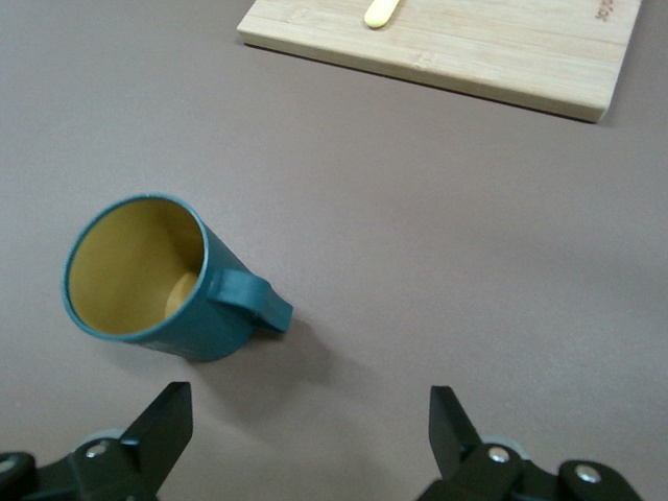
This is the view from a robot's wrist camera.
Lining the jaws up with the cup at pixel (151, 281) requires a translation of 4.5 inches to the left and 1.4 inches up.
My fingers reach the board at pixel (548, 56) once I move 6.9 inches to the right, 8.0 inches up and 6.7 inches forward.
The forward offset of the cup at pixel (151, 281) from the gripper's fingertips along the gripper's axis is 4.4 inches.
